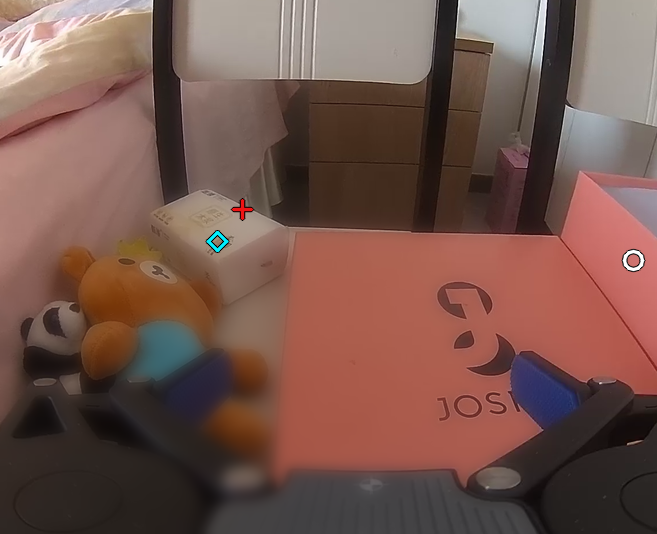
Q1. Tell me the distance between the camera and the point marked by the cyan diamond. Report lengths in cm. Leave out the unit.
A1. 38.0

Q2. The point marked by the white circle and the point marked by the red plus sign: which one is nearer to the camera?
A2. point marked by the white circle

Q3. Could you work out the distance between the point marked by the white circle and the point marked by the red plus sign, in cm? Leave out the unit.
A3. 37.9

